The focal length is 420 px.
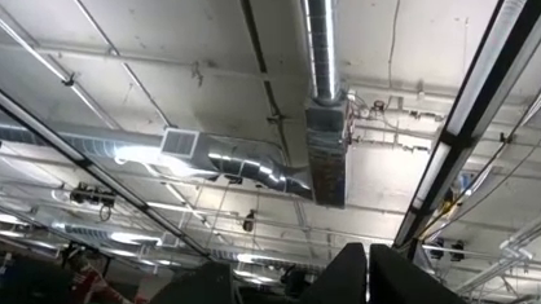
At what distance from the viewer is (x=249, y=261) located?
5.437 meters

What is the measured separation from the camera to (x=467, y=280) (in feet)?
15.764

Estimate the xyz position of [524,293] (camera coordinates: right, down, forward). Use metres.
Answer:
(3.110, 1.723, 4.632)

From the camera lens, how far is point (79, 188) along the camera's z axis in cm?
528.7

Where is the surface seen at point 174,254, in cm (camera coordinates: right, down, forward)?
(-122.5, 132.2, 550.9)

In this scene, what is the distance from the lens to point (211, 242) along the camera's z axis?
217.10 inches

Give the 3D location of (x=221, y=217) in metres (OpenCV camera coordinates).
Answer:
(-0.597, 0.837, 5.360)

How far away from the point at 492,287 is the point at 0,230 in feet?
20.260

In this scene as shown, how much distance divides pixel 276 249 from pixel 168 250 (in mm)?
1379

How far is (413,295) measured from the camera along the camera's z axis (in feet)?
0.228

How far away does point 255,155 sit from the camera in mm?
3722

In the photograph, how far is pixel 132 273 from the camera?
17.922 ft

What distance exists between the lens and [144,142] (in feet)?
12.703

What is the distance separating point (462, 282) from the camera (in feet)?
15.879
